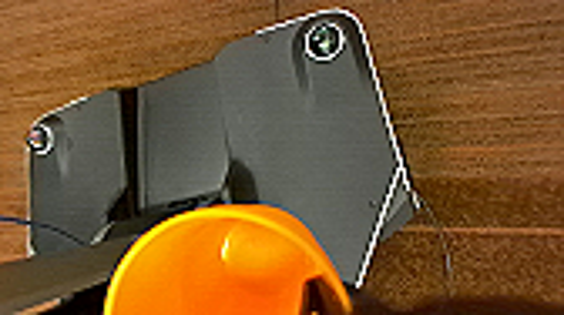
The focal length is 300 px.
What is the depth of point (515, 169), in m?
0.52
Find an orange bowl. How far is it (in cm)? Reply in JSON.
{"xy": [223, 273], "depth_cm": 15.6}
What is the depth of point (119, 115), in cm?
53.9
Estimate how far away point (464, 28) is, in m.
0.52
